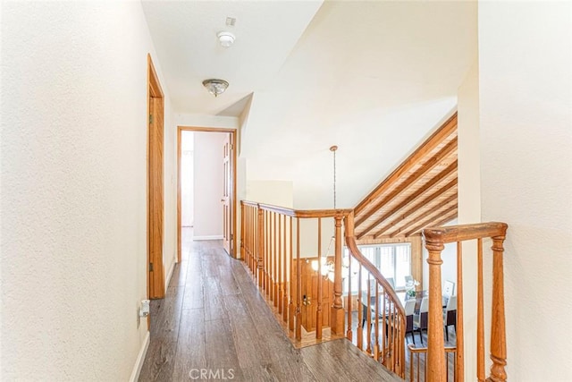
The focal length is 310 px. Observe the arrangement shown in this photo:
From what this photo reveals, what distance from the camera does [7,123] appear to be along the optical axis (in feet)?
1.95

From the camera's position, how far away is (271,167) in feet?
17.5

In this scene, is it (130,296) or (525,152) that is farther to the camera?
(130,296)

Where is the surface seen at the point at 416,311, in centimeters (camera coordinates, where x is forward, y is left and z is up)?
(739, -315, -291)

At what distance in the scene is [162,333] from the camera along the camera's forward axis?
2.16 metres

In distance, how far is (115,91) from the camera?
1337mm

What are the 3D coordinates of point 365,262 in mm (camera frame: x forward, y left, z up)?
(2271, -592, -530)

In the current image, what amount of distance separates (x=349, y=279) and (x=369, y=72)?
7.92ft

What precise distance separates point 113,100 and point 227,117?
3.28m

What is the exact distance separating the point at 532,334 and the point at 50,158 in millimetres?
1655

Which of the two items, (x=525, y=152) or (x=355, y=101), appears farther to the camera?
(x=355, y=101)

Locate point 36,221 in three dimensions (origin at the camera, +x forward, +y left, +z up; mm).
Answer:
(705, 574, -70)

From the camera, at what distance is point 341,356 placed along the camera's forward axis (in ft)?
6.29

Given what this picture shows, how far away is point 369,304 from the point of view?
2.59m

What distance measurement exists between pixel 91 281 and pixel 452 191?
6.94 metres

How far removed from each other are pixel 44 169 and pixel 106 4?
2.72ft

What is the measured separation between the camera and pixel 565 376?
1.03m

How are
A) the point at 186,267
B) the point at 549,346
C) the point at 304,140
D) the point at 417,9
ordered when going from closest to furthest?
1. the point at 549,346
2. the point at 417,9
3. the point at 186,267
4. the point at 304,140

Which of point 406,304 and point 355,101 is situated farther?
point 406,304

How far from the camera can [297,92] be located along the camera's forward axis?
147 inches

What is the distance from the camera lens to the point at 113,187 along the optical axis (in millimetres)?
1320

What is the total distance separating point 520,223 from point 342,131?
3.63 meters

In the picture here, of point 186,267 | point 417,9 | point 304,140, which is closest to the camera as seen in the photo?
point 417,9
